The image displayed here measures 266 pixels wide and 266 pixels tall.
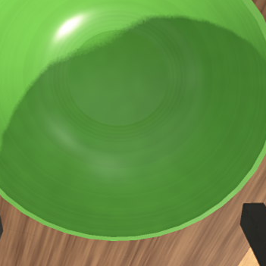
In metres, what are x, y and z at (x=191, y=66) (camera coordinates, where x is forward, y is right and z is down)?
(0.224, 0.036, -0.041)

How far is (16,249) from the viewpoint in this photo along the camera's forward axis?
0.30 m

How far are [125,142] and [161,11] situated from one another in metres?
0.09

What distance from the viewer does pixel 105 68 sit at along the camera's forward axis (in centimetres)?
22.7

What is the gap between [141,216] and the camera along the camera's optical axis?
0.736 ft

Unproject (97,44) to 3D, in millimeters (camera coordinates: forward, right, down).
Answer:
(220, -22, -54)

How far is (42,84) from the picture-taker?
0.22m

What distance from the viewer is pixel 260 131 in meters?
0.19

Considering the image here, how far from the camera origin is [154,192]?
0.765 ft

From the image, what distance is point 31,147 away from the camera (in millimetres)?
223

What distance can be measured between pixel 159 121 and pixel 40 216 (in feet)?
0.32

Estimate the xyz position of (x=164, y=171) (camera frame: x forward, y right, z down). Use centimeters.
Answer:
(23.8, 2.0, 2.5)

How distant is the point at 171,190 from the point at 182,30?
98 mm

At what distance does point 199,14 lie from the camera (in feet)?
0.64

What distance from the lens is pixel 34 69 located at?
21.7cm
